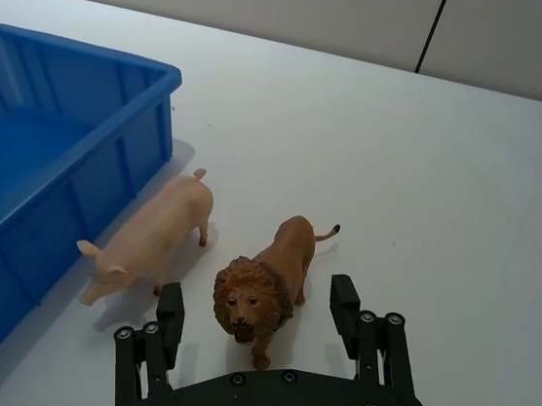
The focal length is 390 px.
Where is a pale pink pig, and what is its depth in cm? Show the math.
Location: (155, 237)
Edges: (86, 288), (213, 203)
Size in pixels = sqrt((213 - 86)**2 + (288 - 203)**2) = 153 px
Actual size ~ 8.4 cm
Depth = focal length * actual size / size in pixels = 390 * 8.4 / 153 = 21.4 cm
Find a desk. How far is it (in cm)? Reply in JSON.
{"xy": [374, 125], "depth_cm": 37.6}
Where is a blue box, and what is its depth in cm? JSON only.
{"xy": [145, 138], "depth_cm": 26.7}
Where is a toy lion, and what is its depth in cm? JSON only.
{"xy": [272, 275], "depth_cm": 17.1}
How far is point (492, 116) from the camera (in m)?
0.40
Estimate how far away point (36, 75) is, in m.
0.32
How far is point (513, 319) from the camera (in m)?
0.23
